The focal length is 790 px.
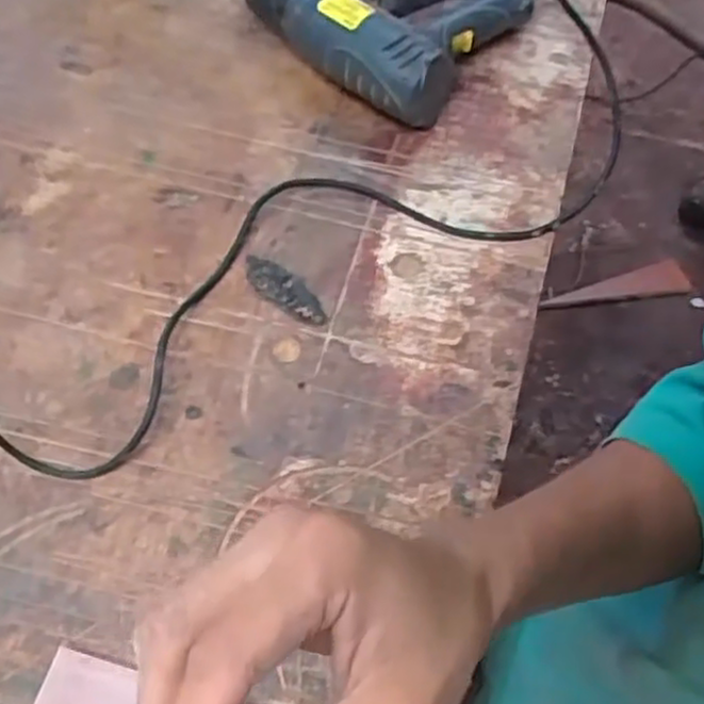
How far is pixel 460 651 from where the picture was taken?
234 mm

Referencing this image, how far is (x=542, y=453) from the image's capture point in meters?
1.46

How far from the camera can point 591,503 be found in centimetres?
32.0

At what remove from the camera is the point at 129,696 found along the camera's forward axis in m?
0.53

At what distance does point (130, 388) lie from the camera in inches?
26.67

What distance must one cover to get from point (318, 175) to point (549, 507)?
521 millimetres

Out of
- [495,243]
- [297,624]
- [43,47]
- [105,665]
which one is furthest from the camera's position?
[43,47]

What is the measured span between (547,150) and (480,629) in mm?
611

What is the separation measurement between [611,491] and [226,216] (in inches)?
19.93

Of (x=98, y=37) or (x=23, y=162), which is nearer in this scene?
(x=23, y=162)

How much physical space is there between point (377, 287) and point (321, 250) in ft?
0.21

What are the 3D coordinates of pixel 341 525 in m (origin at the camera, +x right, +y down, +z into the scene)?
(-0.003, 0.050, 0.224)

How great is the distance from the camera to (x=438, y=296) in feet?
2.31

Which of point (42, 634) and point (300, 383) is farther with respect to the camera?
point (300, 383)

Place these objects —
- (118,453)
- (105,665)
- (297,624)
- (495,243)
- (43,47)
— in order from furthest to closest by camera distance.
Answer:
(43,47) → (495,243) → (118,453) → (105,665) → (297,624)

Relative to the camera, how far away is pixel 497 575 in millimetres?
272

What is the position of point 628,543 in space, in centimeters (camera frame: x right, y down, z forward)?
(12.2, 8.4, 33.3)

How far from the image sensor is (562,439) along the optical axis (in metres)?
1.47

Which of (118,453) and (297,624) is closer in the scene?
(297,624)

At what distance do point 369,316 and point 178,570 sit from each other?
0.871ft

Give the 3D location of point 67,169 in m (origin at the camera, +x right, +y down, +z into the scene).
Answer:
(-0.266, -0.169, 0.775)

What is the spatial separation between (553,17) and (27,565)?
0.72 m

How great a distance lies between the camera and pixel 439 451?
64.1 cm
